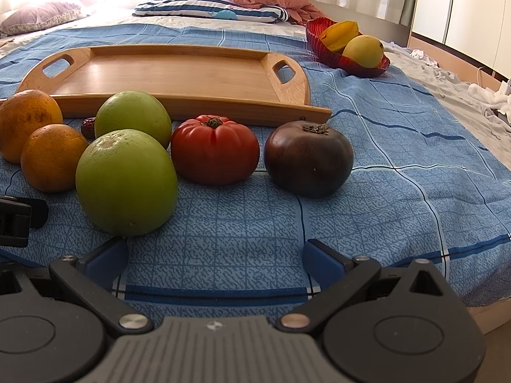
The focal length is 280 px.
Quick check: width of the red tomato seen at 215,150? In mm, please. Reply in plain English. Just about 62 millimeters.
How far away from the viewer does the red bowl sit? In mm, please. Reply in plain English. Somewhere near 517 millimeters.
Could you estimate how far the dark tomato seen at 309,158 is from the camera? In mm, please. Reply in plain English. About 172 millimeters from the camera.
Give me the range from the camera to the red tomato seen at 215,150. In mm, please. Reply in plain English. It's about 177 millimeters away.
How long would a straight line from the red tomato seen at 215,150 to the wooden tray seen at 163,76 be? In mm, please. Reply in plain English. About 232 millimeters apart.
